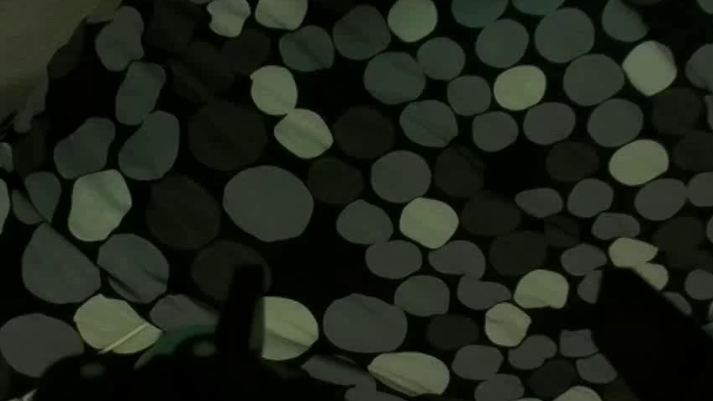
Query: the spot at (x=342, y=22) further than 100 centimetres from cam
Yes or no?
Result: no
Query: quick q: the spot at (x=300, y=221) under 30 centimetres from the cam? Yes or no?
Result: no
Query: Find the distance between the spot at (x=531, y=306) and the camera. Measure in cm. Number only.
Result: 64.1
